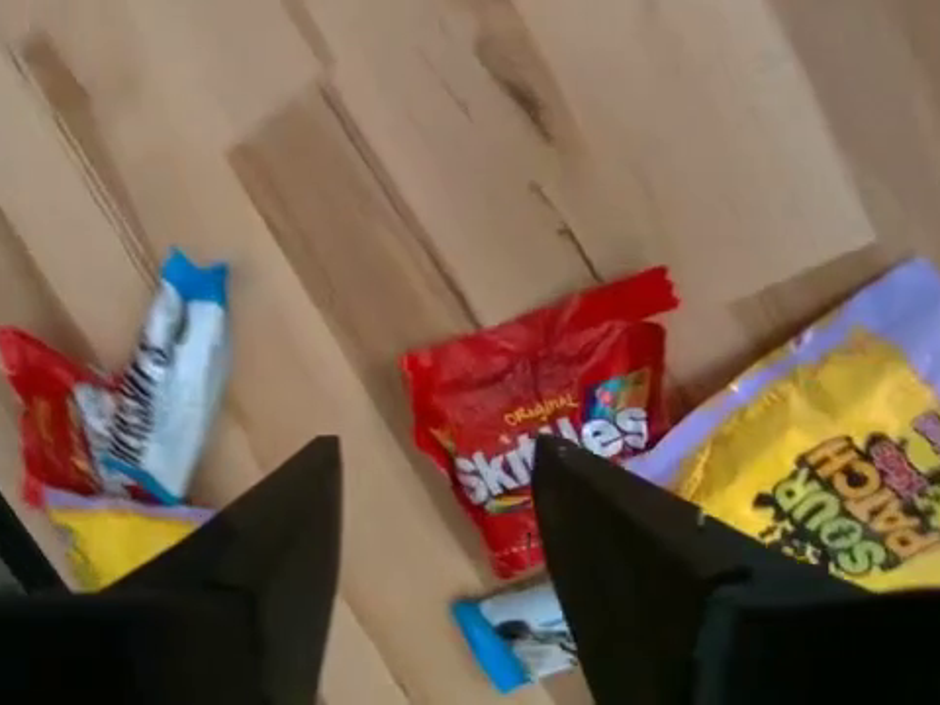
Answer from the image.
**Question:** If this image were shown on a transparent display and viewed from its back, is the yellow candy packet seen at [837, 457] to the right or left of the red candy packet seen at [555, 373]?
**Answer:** Left

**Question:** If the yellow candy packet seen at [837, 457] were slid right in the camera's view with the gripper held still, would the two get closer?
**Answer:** No

